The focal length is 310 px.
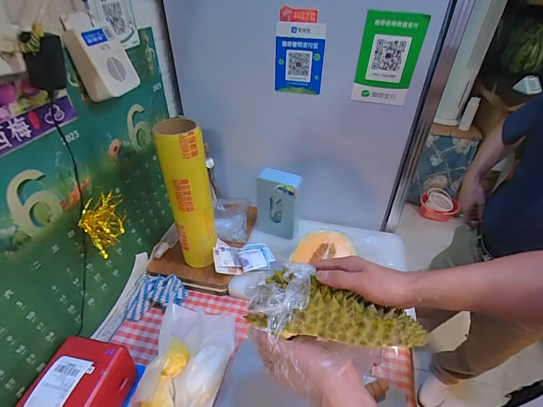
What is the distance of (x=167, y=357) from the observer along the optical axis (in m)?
0.55

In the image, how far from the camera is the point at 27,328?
0.49 meters

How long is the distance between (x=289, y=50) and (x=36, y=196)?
57.7 cm

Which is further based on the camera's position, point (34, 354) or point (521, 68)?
point (521, 68)

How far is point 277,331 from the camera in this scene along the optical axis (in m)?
0.36

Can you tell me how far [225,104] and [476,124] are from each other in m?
1.88

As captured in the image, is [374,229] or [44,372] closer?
[44,372]

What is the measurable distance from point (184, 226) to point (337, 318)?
1.474 feet

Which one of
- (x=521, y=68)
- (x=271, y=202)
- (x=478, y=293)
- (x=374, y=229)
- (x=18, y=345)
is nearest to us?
(x=478, y=293)

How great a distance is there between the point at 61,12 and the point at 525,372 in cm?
207.6

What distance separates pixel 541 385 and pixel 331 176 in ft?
2.02

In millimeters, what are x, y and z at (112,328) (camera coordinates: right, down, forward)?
(-353, 277, 684)

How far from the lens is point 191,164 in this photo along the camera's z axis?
24.40 inches

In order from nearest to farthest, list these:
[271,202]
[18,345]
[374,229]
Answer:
1. [18,345]
2. [271,202]
3. [374,229]

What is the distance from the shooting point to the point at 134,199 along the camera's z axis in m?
0.73

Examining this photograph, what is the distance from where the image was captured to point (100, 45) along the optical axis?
1.757 ft

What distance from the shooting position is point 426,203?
7.451 feet

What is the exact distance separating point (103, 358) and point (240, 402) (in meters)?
0.26

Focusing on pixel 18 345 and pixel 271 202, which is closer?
pixel 18 345

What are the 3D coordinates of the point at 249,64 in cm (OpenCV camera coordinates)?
(-5.4, -35.0, 77.0)

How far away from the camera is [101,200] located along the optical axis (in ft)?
1.98

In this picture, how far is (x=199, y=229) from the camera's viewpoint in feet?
2.34

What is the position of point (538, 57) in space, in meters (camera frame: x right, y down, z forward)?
(1.478, -0.804, 1.666)
